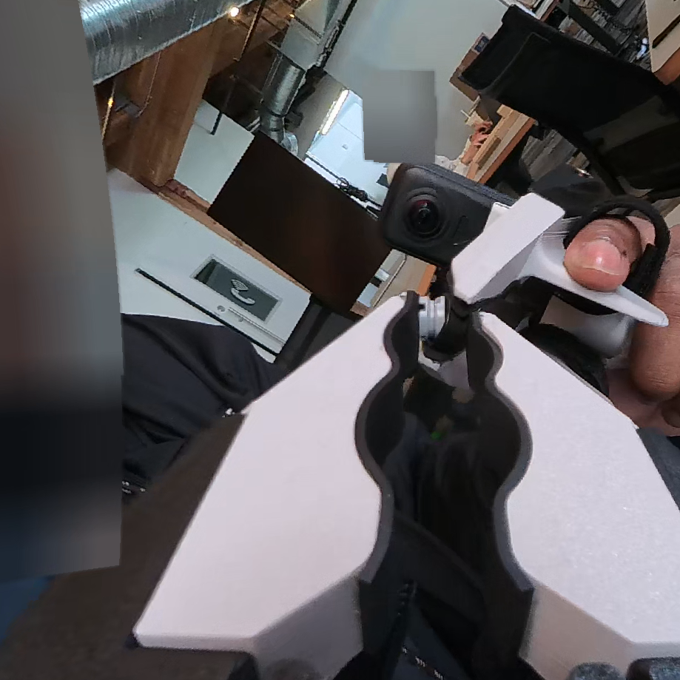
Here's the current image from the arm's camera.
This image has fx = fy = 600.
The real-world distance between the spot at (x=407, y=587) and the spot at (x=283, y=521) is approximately 12.5 in.
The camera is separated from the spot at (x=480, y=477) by 15.1 in.
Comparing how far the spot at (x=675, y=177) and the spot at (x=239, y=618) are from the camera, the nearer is the spot at (x=239, y=618).
